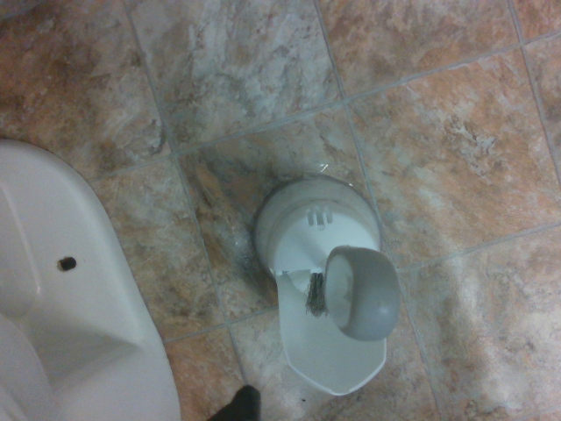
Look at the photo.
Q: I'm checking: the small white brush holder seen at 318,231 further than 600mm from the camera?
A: no
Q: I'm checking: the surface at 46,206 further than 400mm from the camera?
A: yes
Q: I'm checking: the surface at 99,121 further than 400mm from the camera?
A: yes
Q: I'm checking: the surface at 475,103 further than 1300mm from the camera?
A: no
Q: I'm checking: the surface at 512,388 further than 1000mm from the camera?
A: no
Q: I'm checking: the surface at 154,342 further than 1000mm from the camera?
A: no
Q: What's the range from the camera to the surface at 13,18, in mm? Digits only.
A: 590
